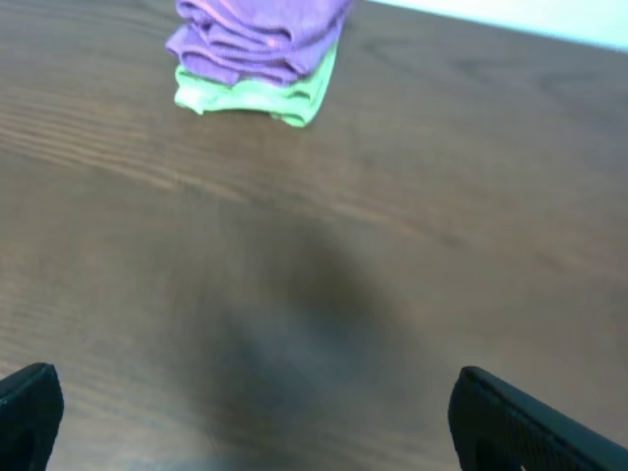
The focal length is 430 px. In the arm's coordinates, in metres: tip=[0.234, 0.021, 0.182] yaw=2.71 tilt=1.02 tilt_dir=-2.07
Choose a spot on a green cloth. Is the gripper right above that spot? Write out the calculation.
Green cloth: pixel (291, 102)
Spot straight below the gripper: (214, 457)
Offset right in the image ≈ 0.055 m
Offset up in the image ≈ 0.290 m
Image right, in the arm's axes = (cos(yaw), sin(yaw)) = (cos(2.71), sin(2.71)) = (-0.908, 0.418)
Image up, in the arm's axes = (-sin(yaw), cos(yaw)) = (-0.418, -0.908)
Move = offset right × image right + offset up × image up = 0.055 × (-0.908, 0.418) + 0.290 × (-0.418, -0.908) = (-0.171, -0.240) m
Target = tip + move = (0.234, 0.021) + (-0.171, -0.240) = (0.063, -0.219) m
Length of the move = √((-0.171)² + (-0.240)²) = 0.295 m
Lined up (within 0.02 m)? 0.295 ≥ 0.02, so no
